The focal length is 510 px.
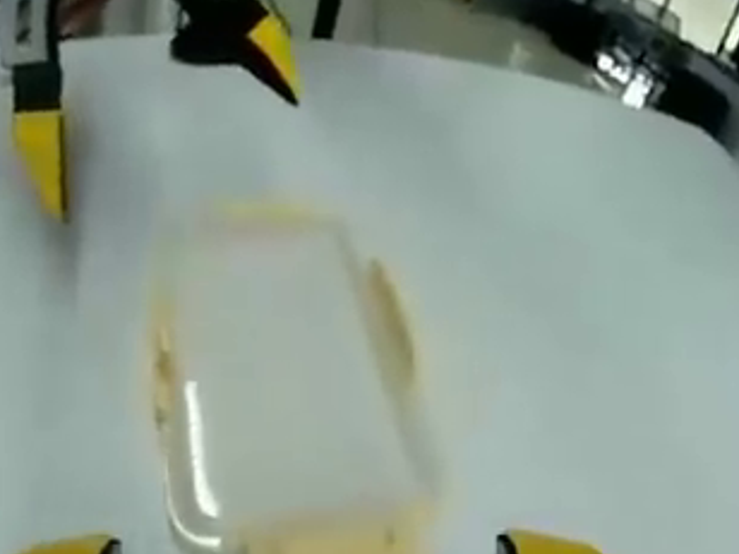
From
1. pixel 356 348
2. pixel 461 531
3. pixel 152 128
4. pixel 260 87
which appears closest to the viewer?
pixel 461 531

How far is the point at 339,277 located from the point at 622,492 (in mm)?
191

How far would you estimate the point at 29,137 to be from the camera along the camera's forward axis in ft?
0.576

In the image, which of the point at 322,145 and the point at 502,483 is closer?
the point at 502,483

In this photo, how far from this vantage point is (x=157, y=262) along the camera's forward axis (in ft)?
0.798

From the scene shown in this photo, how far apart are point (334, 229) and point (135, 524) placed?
19.5 centimetres

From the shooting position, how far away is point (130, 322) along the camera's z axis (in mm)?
215

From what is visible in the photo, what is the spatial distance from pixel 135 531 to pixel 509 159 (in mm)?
403

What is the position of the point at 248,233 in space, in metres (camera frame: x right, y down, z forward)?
(-0.066, -0.024, 0.274)

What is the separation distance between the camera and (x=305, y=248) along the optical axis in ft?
0.912

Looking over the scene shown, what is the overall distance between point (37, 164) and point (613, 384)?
0.322m

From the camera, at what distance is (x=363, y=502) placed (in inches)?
7.30

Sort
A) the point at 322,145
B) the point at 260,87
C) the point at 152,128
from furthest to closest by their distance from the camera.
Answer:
the point at 260,87, the point at 322,145, the point at 152,128

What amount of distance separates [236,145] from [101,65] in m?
0.182

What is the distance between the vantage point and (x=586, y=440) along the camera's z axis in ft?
0.787

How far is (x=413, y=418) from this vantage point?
22.1 cm

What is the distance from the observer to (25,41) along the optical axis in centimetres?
16.8

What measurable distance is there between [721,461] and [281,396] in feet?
0.921

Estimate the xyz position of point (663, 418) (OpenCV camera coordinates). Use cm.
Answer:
(18.4, 8.3, 26.7)

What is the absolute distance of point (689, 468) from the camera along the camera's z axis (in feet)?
0.805

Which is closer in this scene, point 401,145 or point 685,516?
point 685,516

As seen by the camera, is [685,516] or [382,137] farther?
[382,137]

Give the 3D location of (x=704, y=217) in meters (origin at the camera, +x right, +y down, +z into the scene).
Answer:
(0.411, -0.076, 0.521)
